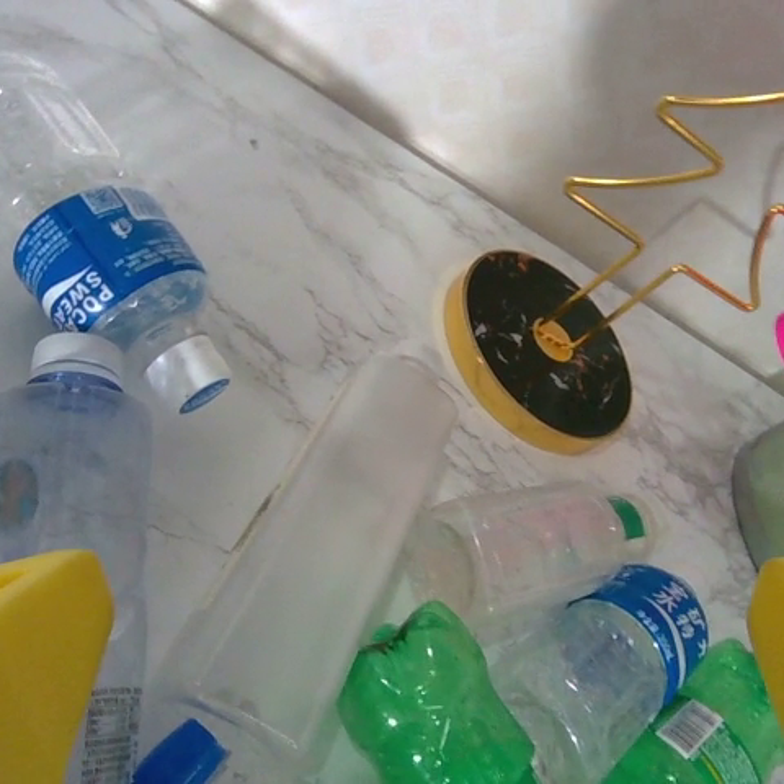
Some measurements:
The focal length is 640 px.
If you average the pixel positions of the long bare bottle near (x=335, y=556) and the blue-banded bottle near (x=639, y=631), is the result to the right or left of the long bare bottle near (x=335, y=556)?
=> right
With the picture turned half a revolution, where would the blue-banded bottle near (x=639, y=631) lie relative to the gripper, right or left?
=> left
